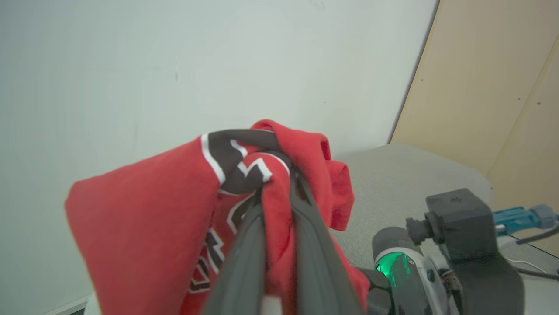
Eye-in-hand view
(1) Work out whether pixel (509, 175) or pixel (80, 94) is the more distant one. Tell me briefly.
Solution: Ranking pixel (509, 175) and pixel (80, 94) by depth, the farther comes out as pixel (509, 175).
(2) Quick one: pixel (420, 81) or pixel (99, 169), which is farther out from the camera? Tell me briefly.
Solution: Between pixel (99, 169) and pixel (420, 81), the more distant from the lens is pixel (420, 81).
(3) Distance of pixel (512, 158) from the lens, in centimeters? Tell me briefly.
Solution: Pixel (512, 158) appears at a camera distance of 101.5cm.
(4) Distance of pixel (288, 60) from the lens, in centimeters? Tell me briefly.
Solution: The camera is separated from pixel (288, 60) by 63.4cm.
